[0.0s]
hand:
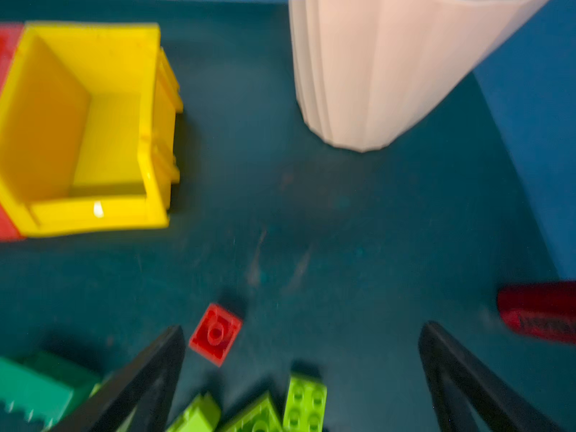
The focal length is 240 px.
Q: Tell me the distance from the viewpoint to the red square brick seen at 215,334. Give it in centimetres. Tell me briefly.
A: It's about 21.9 centimetres away.
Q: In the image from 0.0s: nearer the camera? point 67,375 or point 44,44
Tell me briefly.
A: Point 67,375 is nearer the lens.
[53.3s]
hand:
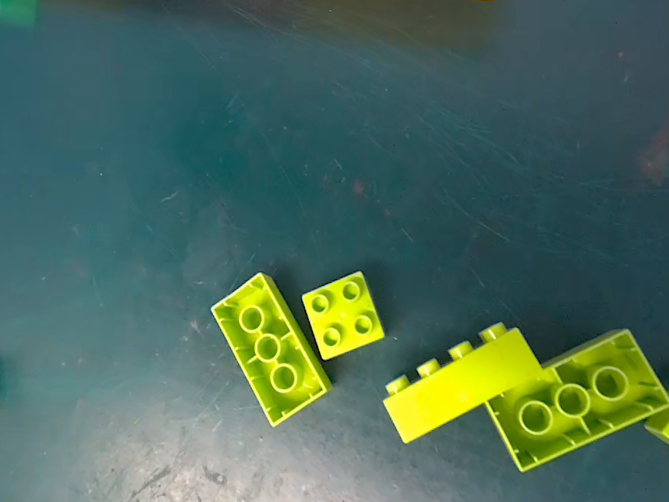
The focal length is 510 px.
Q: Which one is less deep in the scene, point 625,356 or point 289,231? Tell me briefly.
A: point 625,356
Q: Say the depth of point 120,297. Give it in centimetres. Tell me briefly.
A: Close to 29.0 centimetres.
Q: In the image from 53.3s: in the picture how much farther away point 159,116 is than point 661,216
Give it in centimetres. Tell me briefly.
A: About 4.8 centimetres further away.
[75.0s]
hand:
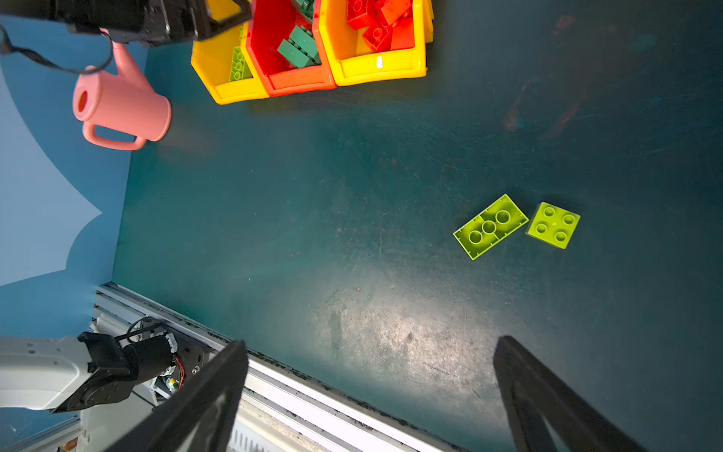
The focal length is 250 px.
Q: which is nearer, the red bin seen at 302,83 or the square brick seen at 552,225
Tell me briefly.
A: That's the square brick.
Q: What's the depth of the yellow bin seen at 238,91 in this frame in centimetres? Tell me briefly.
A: 40.8 centimetres from the camera.
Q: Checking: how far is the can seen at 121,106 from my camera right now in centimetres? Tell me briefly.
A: It's roughly 46.8 centimetres from the lens.
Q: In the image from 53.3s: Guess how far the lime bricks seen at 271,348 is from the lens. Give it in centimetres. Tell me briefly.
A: About 26.1 centimetres.
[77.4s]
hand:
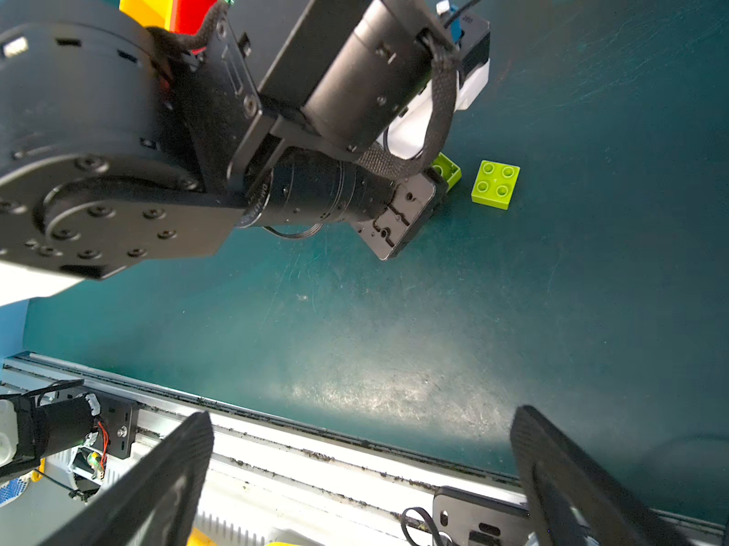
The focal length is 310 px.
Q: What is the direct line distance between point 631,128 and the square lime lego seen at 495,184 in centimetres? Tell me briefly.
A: About 11.1 centimetres.
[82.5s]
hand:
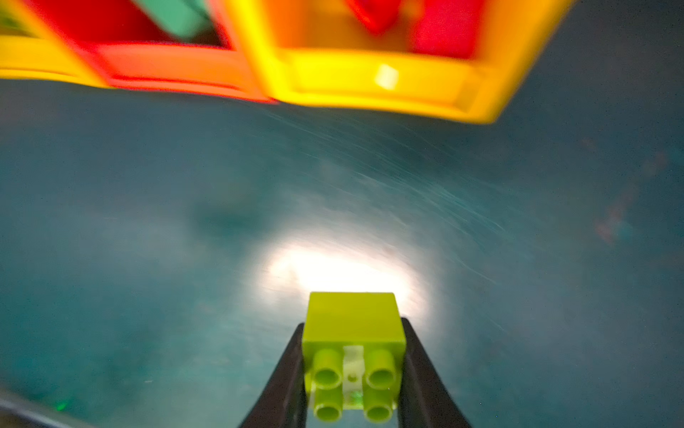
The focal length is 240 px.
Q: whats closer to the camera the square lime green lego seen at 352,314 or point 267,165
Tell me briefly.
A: The square lime green lego seen at 352,314, by the look of it.
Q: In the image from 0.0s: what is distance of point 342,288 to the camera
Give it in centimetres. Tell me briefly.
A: It's 25.7 centimetres away.
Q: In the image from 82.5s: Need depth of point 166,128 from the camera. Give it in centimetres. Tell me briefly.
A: 19.0 centimetres or so.
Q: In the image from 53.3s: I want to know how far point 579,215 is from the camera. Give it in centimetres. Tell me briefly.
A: I'd estimate 26.6 centimetres.
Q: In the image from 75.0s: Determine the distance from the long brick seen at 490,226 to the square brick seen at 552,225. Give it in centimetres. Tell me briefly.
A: Roughly 5.3 centimetres.
